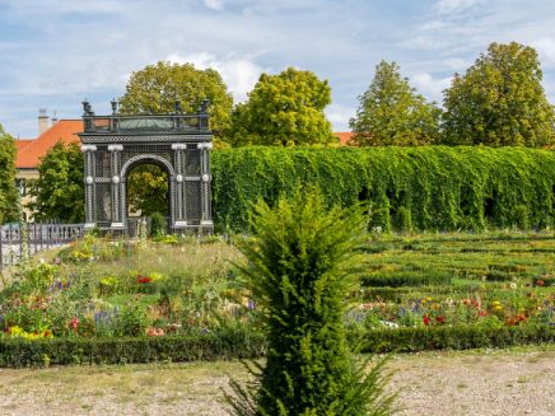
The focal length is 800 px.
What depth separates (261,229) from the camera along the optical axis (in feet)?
16.9

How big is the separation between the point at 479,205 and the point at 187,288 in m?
25.2

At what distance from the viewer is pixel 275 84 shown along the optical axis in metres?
45.2

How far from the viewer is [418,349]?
405 inches

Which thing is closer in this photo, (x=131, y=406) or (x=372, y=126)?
(x=131, y=406)

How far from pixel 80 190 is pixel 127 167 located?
24.3 ft

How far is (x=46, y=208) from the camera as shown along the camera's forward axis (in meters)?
43.0

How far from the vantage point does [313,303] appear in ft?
16.4

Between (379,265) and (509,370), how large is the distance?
346 inches

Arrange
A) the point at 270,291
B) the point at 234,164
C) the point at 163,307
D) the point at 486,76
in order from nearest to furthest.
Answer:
the point at 270,291 < the point at 163,307 < the point at 234,164 < the point at 486,76

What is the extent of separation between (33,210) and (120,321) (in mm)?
37730

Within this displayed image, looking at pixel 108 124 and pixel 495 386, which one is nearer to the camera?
pixel 495 386

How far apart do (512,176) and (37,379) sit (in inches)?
1213

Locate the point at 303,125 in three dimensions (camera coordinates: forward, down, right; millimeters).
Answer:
(45003, -4628, 1419)

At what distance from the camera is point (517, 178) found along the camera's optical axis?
36445 mm

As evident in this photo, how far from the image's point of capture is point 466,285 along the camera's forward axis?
14997mm

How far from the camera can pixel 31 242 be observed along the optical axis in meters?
31.5

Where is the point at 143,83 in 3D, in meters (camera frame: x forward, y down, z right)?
(49.31, -7.77, -8.38)

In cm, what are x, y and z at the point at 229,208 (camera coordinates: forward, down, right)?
(3526, 0, -214)

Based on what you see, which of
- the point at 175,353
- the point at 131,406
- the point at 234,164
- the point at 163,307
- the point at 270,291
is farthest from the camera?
the point at 234,164

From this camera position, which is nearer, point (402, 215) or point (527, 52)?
point (402, 215)

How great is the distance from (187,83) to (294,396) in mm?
44860

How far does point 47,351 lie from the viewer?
9.54m
